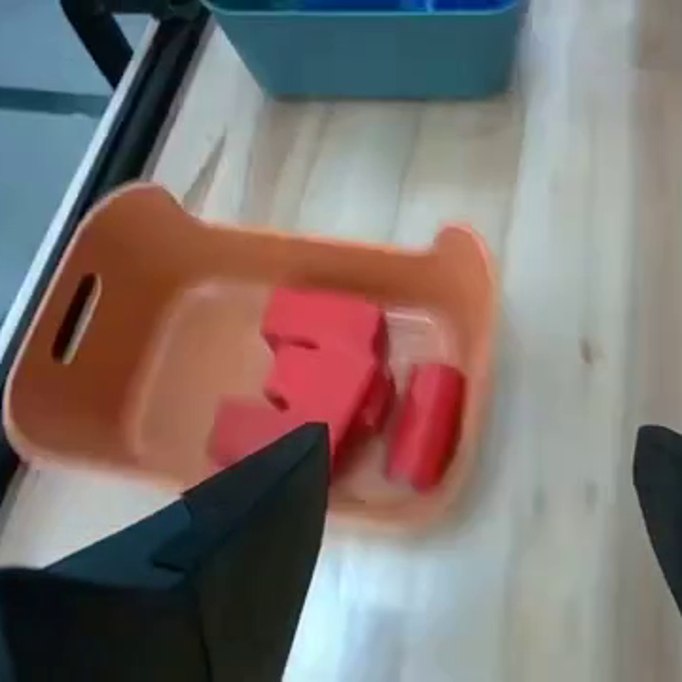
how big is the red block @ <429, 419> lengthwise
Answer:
Approximately 6.1 cm.
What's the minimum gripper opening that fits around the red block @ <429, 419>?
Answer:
Approximately 3.0 cm.
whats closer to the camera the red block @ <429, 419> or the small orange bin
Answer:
The red block.
